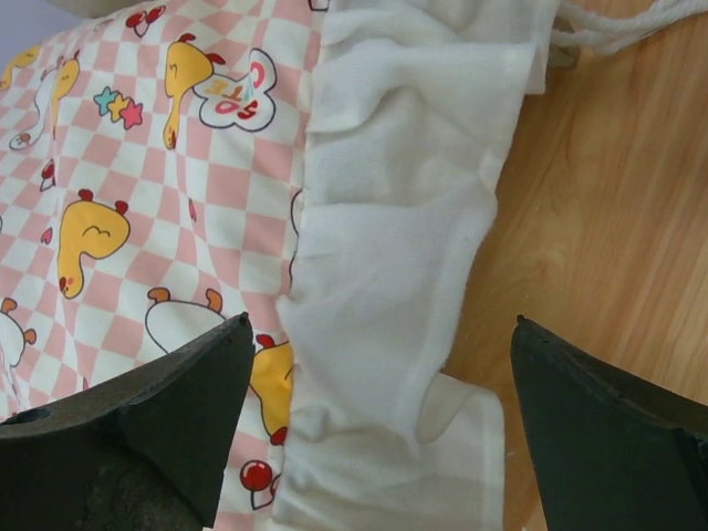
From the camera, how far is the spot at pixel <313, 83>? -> The camera is 186 millimeters from the spot at pixel <313, 83>.
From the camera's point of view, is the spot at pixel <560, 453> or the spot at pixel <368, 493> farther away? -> The spot at pixel <368, 493>, I'd say.
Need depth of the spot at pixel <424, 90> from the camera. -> It's about 165 millimeters away.
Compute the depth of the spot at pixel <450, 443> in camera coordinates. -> Maybe 191 millimeters.
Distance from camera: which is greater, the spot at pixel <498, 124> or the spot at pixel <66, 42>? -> The spot at pixel <66, 42>, it's more distant.
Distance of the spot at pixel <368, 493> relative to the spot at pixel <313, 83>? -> roughly 165 millimeters
